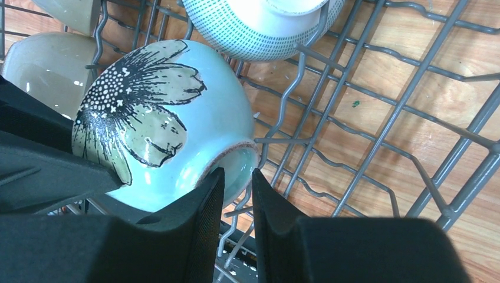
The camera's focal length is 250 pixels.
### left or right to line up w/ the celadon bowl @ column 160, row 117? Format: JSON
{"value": "left"}

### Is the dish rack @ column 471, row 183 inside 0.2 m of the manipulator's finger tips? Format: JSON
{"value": true}

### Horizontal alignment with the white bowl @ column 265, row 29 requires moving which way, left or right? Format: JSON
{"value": "right"}

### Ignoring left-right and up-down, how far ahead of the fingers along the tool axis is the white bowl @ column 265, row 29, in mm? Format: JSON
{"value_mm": 56}

